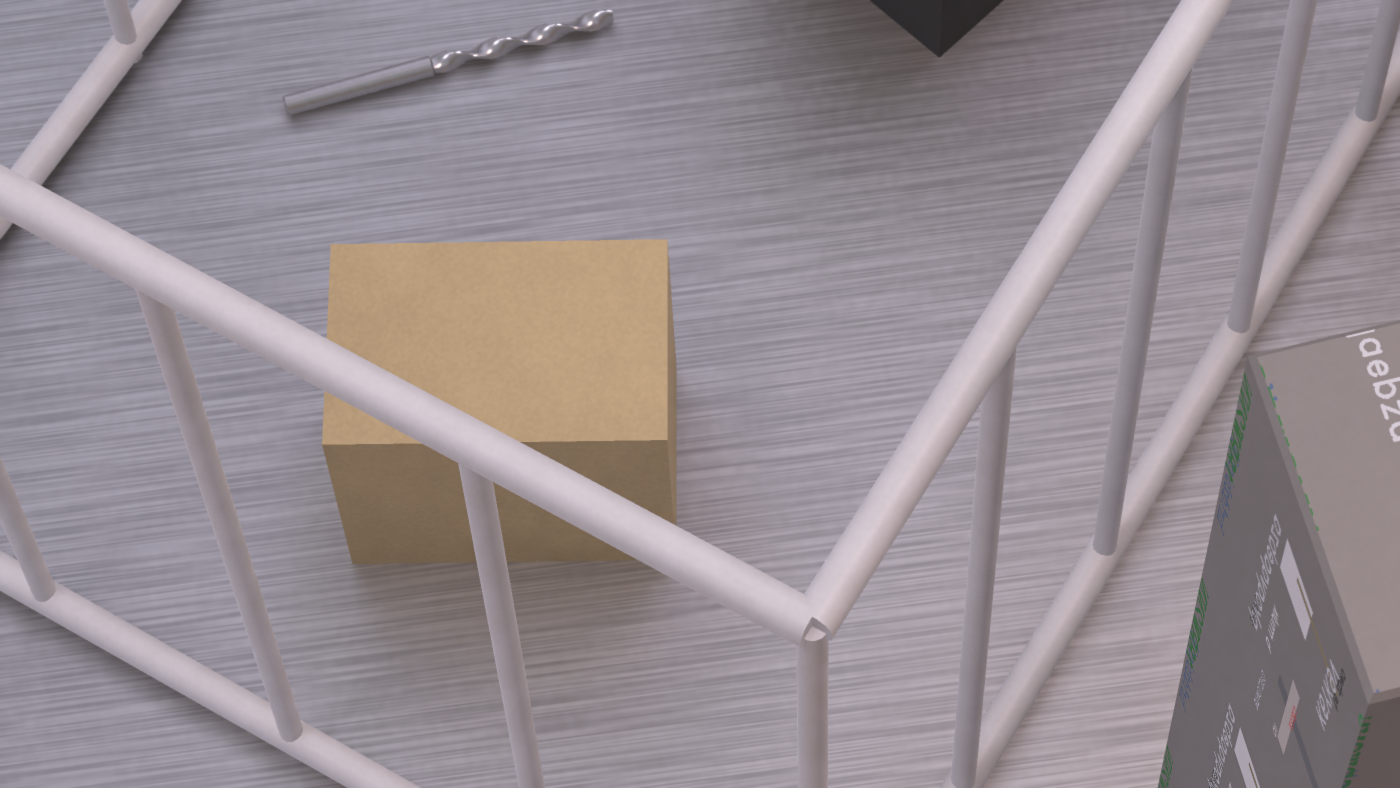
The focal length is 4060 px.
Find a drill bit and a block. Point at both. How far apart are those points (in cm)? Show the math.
Drill bit: pixel (437, 63), depth ~ 68.3 cm
Block: pixel (514, 368), depth ~ 61.1 cm
Gap in the image plane ~ 5.4 cm
Depth gap = 68.3 - 61.1 = 7.2 cm
Distance = sqrt(gap in the image plane**2 + depth gap**2) = sqrt(5.4**2 + 7.2**2) = 9.0 cm
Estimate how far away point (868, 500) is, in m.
0.472
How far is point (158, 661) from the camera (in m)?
0.632
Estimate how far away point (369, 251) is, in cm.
62.0
